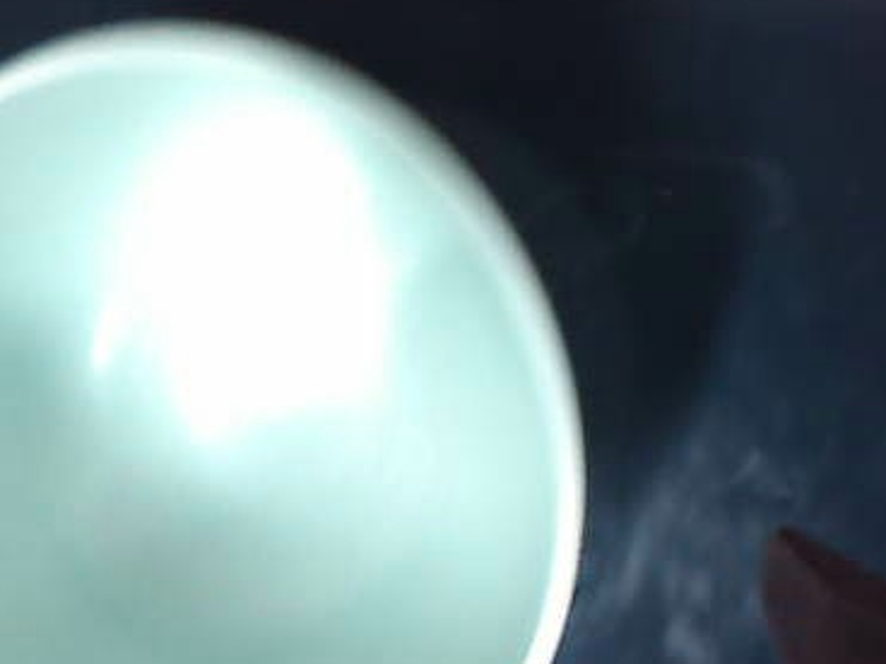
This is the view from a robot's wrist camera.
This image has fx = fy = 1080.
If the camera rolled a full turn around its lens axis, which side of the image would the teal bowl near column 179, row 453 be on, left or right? left
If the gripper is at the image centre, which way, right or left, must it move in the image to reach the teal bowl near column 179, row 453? left
